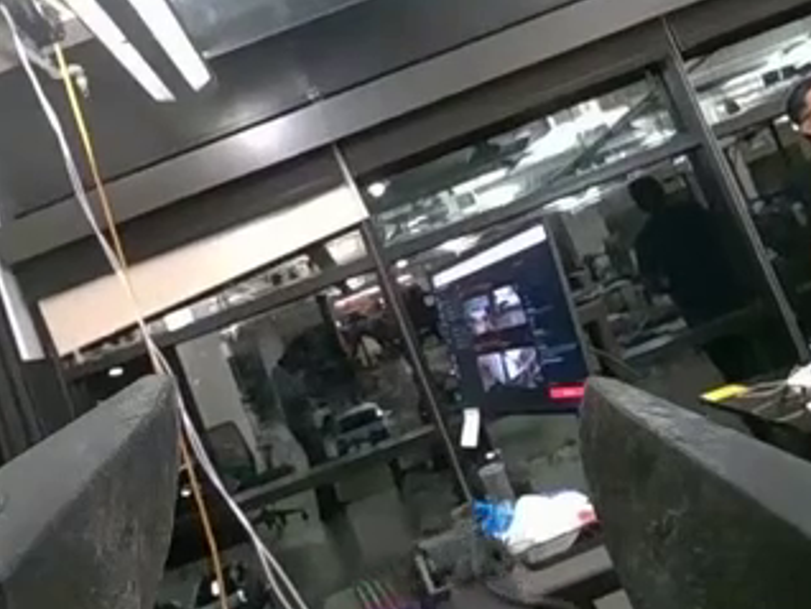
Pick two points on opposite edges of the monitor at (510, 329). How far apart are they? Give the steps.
Actual span ~ 30.2 cm
Opposite edges: (486, 249), (536, 412)
Span in pixels = sqrt((536 - 486)**2 + (412 - 249)**2) = 170 px
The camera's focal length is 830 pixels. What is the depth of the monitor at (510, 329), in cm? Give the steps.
Depth = focal length * actual span / span in pixels = 830 * 30.2 / 170 = 147.4 cm
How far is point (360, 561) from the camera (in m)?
3.58
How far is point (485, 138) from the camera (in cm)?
376.1
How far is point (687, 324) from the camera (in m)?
3.71
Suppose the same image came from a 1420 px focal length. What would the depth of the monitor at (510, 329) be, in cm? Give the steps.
Depth = focal length * actual span / span in pixels = 1420 * 30.2 / 170 = 252.3 cm
